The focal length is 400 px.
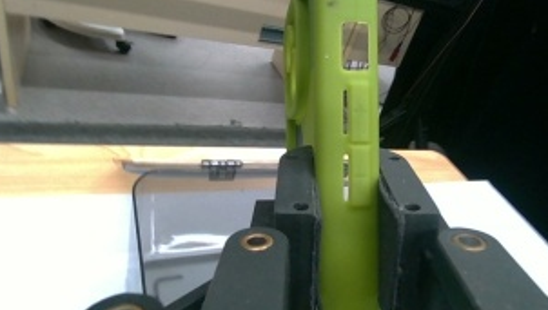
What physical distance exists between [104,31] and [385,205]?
1.943 metres

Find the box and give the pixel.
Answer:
(187, 220)

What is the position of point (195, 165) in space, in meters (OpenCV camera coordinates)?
(-0.056, 0.008, 0.289)

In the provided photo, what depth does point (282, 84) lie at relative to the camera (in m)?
2.074

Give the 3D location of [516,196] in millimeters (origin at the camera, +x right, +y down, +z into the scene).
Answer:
(858, 148, 1331)

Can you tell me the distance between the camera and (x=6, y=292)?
0.280 meters

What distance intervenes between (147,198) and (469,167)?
5.020ft

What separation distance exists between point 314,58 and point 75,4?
1379 millimetres

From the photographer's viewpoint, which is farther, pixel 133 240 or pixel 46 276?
pixel 133 240

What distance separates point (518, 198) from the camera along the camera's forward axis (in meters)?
1.321

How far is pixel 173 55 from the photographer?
199.3 cm

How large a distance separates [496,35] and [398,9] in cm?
40.2

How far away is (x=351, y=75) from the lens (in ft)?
0.297

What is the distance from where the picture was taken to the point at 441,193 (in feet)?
1.730

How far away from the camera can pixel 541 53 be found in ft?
4.094

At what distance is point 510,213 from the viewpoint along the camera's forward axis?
53.3 cm

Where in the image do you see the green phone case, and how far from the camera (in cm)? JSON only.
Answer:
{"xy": [342, 122], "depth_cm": 9.0}

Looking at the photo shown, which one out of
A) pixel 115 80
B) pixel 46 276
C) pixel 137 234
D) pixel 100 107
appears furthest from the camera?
pixel 115 80

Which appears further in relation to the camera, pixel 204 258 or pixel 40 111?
pixel 40 111
